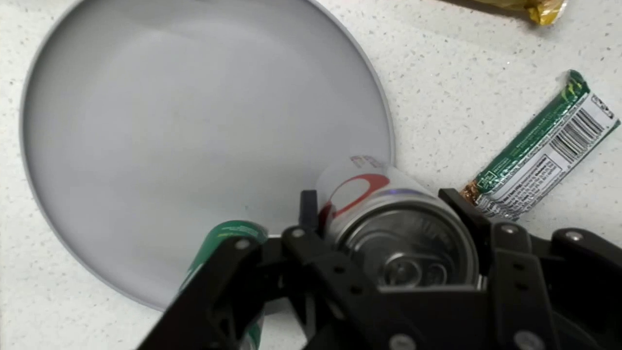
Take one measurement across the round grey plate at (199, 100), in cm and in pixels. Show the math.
Physical span ≈ 25.8 cm
Edge pixels: (41, 207), (333, 18)
Span in pixels = √((333 − 41)² + (207 − 18)²) = 348 px
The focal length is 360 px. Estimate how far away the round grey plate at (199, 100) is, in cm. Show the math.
Depth = focal length × physical span ÷ span in pixels = 360 × 25.8 ÷ 348 = 26.7 cm
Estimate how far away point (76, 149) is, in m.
0.264
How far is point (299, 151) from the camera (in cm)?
26.9
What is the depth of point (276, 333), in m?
0.317
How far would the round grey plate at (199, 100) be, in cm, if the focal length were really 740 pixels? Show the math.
Depth = focal length × physical span ÷ span in pixels = 740 × 25.8 ÷ 348 = 54.9 cm
